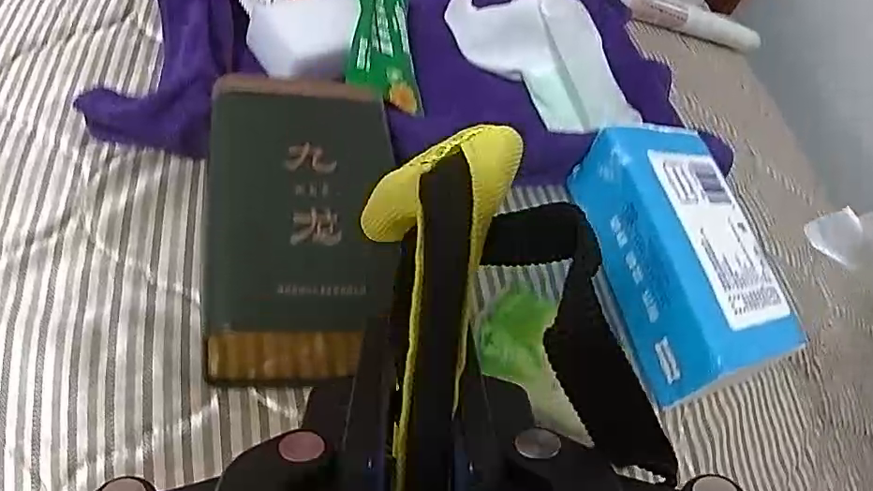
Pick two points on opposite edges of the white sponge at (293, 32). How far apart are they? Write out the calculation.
True size ≈ 6.2 cm
Edges: (247, 32), (352, 32)
Size in the image = 352 − 247 = 105 px
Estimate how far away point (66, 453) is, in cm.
18.1
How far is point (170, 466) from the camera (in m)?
0.194
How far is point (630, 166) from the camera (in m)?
0.304
